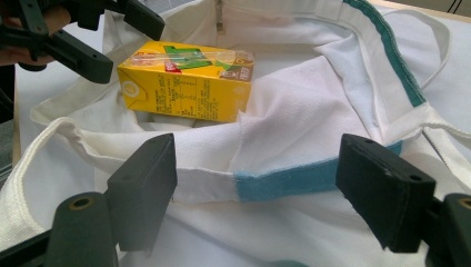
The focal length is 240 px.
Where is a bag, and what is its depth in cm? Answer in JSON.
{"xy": [336, 86], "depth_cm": 22.1}
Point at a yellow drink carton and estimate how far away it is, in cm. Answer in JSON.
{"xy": [183, 80], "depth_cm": 18.5}
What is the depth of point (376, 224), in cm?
7.6
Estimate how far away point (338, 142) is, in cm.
15.9
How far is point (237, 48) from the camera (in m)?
0.288
